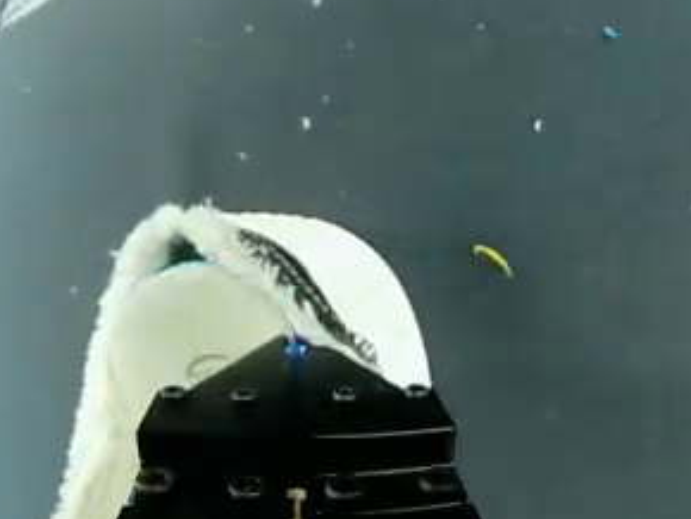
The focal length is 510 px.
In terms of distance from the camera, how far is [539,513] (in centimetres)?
12.4

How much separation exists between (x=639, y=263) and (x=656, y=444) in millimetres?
50

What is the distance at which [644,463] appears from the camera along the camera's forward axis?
4.45 inches

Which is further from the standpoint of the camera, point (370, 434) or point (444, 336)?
point (444, 336)

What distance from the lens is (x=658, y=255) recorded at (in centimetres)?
11.4

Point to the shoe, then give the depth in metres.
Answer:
(208,317), 0.119 metres

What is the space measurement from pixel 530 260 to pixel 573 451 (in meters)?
0.06

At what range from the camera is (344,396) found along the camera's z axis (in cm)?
9.0

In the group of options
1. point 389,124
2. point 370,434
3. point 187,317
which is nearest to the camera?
point 370,434

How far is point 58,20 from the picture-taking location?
0.22 metres

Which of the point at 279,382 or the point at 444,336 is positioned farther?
the point at 444,336

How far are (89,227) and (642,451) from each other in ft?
0.71

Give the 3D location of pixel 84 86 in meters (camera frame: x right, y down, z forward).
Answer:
(-0.122, -0.078, 0.203)

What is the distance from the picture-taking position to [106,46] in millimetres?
198

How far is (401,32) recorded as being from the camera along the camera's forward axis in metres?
0.14

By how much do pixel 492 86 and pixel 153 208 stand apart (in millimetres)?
127

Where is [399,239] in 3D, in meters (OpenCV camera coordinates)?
(0.015, -0.006, 0.142)

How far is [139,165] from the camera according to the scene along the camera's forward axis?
0.18 meters
